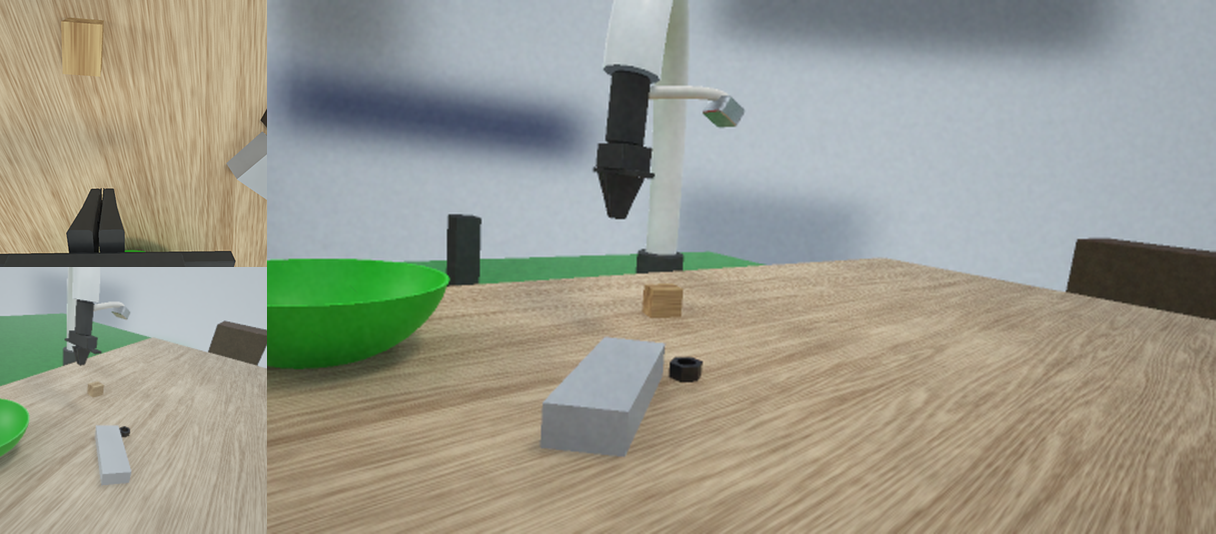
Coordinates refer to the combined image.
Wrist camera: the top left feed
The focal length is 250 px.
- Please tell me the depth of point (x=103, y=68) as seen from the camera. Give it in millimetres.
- 237 mm
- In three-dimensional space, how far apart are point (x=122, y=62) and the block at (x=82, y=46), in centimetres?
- 5.2 cm
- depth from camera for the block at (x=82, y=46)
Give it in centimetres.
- 19.2 cm
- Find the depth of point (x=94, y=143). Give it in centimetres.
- 27.6 cm
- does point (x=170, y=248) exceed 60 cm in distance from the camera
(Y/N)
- N
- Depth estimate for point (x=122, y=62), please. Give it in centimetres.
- 23.6 cm
